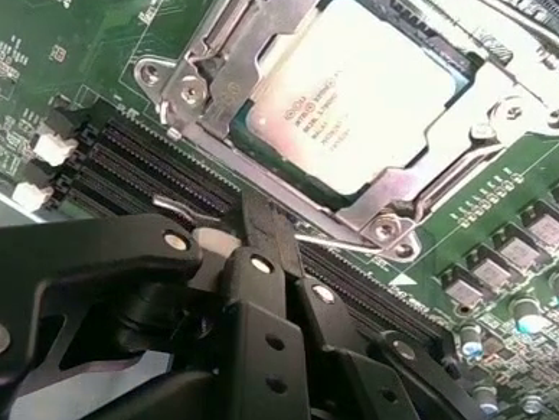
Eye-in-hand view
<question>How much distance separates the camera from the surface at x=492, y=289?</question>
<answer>Approx. 7.5in</answer>
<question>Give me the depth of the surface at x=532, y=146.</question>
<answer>Approx. 6.5in</answer>
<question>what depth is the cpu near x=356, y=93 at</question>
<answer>Approx. 6.0in</answer>
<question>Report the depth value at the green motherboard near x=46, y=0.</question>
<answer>Approx. 6.1in</answer>
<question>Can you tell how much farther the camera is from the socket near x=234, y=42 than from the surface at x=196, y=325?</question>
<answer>Approx. 1.4in</answer>
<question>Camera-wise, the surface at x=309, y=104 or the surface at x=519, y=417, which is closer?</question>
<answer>The surface at x=309, y=104</answer>
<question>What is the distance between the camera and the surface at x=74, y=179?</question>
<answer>Approx. 7.0in</answer>
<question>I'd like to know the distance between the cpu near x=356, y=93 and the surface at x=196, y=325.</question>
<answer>Approx. 3.0in</answer>
